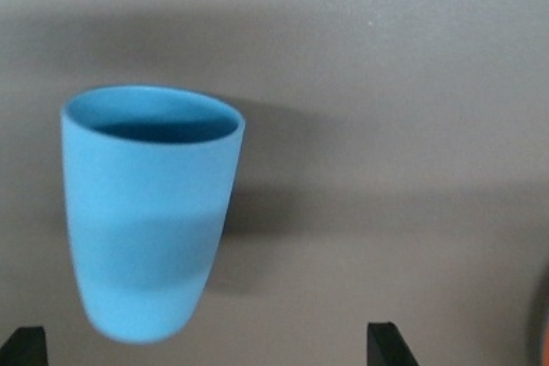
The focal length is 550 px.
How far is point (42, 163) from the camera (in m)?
0.281
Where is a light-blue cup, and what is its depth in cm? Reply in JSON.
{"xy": [151, 152], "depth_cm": 20.9}
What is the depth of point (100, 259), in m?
0.230
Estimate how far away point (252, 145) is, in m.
0.270
